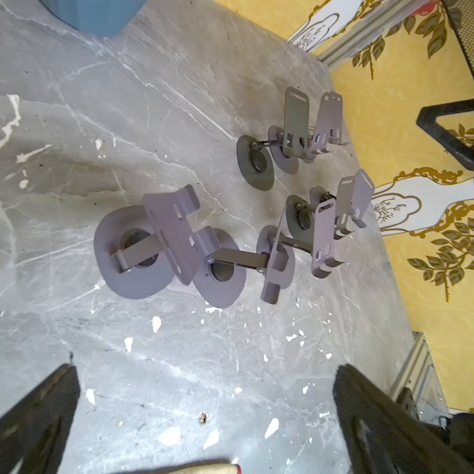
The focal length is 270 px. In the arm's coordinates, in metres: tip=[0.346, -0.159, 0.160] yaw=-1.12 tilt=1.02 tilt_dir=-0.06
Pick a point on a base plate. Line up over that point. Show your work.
Base plate: at (141, 282)
Where the gripper would land: (84, 358)
Offset right in the image ≈ 0.041 m
Offset up in the image ≈ 0.059 m
Image right, in the arm's axes = (cos(yaw), sin(yaw)) = (cos(-1.12), sin(-1.12)) = (0.436, -0.900)
Image up, in the arm's axes = (-sin(yaw), cos(yaw)) = (0.900, 0.436)
Move = offset right × image right + offset up × image up = 0.041 × (0.436, -0.900) + 0.059 × (0.900, 0.436) = (0.071, -0.011) m
Target = tip + move = (0.346, -0.159) + (0.071, -0.011) = (0.417, -0.170) m
Distance to move = √(0.071² + (-0.011)²) = 0.072 m
Lined up already (within 0.02 m)? 0.072 ≥ 0.02, so no
